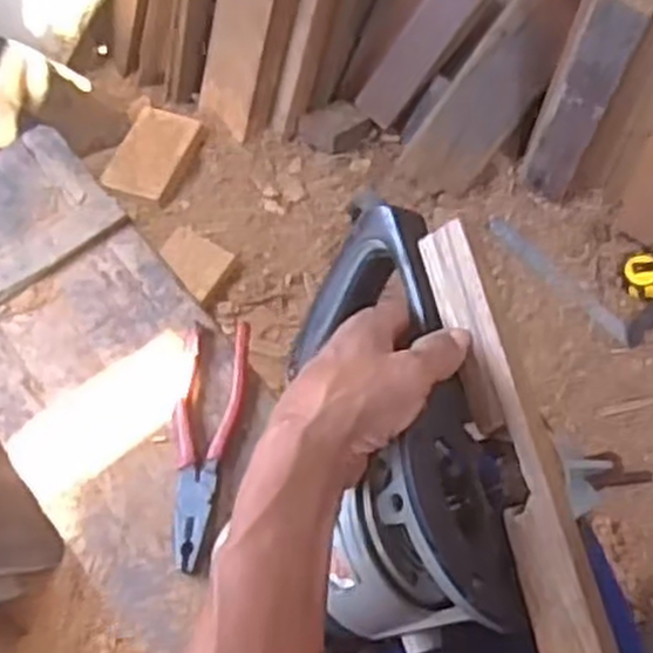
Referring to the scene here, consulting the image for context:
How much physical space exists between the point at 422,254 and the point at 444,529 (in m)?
0.17

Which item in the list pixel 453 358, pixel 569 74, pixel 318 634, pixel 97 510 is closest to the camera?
pixel 318 634

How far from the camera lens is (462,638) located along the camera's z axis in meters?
0.54

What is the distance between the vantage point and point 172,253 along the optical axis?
1.42 m

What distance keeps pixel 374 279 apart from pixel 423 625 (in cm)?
21.6

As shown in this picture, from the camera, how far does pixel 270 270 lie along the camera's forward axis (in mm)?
1398

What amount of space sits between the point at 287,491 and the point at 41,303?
1.442 ft

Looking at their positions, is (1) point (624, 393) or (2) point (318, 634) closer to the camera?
(2) point (318, 634)

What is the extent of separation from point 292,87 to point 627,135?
53.3 centimetres

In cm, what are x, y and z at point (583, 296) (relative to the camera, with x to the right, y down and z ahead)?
(40.4, -4.7, 138.0)

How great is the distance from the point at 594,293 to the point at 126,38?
3.030ft

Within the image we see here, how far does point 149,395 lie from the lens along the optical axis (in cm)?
75.1

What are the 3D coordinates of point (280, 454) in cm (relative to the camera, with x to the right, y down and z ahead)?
(-2.1, 6.1, 44.4)

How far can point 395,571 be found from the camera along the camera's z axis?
20.24 inches

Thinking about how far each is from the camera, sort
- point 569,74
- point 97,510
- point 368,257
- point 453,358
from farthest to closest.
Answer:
point 569,74
point 97,510
point 368,257
point 453,358

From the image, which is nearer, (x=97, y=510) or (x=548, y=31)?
(x=97, y=510)

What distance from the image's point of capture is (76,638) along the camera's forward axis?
1.17m

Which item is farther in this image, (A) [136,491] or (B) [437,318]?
(A) [136,491]

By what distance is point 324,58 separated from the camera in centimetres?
143.6

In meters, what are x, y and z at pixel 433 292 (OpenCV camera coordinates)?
(0.065, -0.021, 0.541)

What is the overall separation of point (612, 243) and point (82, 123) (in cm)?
85.6

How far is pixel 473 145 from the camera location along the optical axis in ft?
4.63

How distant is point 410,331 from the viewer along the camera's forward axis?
1.771 feet
